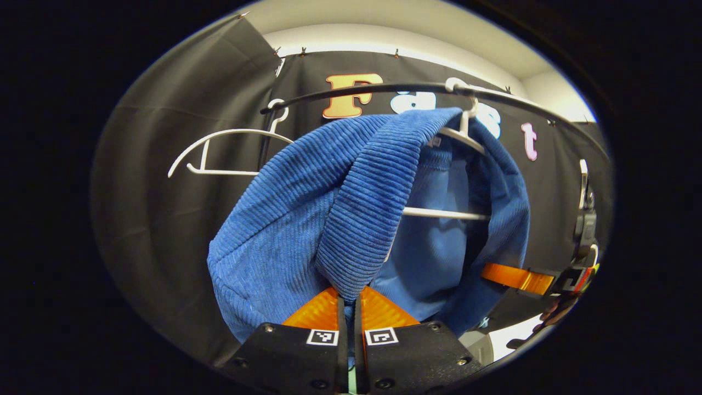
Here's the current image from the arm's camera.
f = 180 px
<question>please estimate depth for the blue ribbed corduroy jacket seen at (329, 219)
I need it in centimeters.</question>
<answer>The blue ribbed corduroy jacket seen at (329, 219) sits about 10.8 cm away.</answer>
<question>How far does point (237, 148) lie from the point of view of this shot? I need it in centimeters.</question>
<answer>59.9 cm.</answer>
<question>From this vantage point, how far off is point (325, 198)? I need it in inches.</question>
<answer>4.4 in or so.</answer>
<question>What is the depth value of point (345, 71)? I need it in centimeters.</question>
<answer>65.4 cm.</answer>
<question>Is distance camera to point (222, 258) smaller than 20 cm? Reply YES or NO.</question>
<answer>YES</answer>
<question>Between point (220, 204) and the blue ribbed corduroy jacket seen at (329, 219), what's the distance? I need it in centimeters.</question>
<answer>I get 66.9 cm.</answer>
